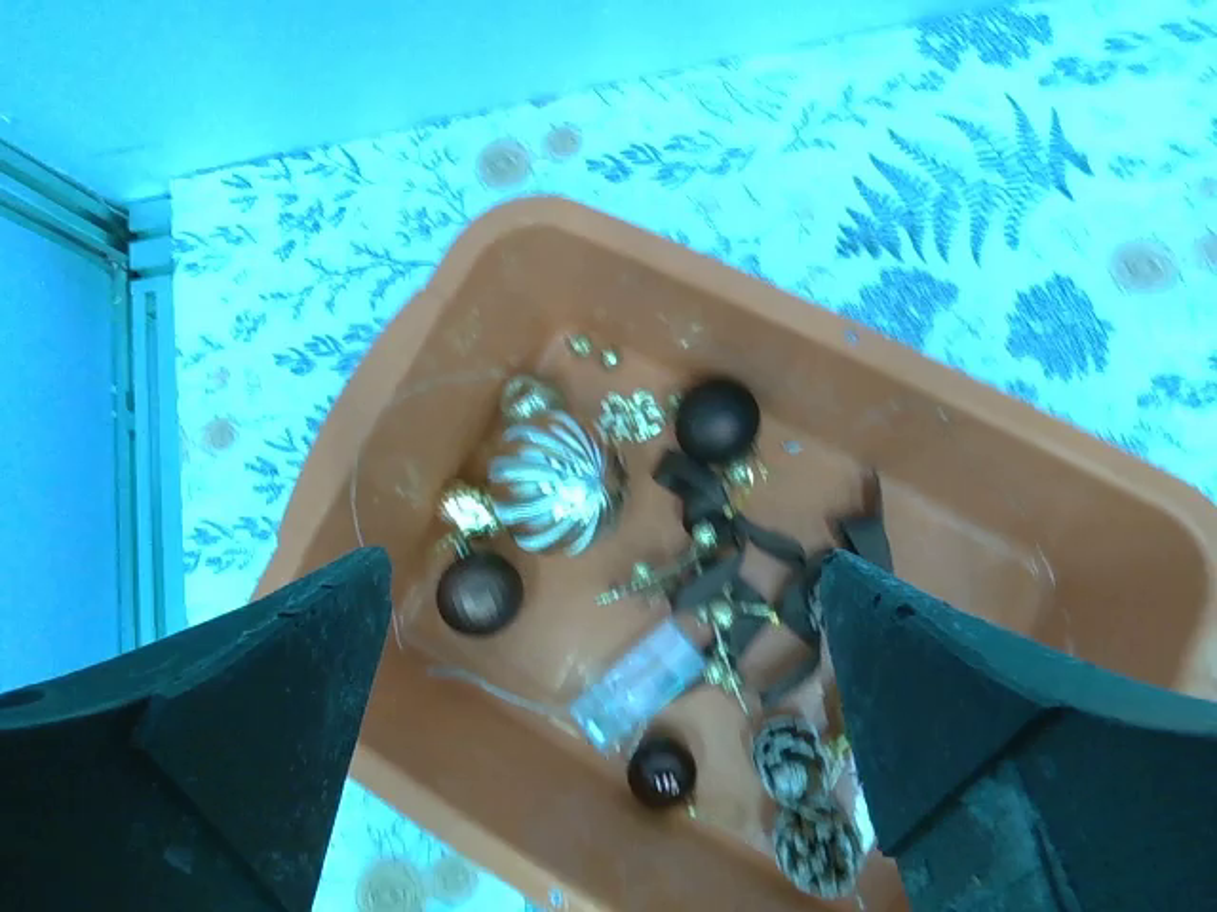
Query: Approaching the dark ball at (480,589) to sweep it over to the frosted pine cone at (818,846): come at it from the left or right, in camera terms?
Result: left
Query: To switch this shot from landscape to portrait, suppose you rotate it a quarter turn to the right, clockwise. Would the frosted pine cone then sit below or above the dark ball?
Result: below
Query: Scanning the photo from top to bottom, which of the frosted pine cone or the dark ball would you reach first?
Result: the dark ball
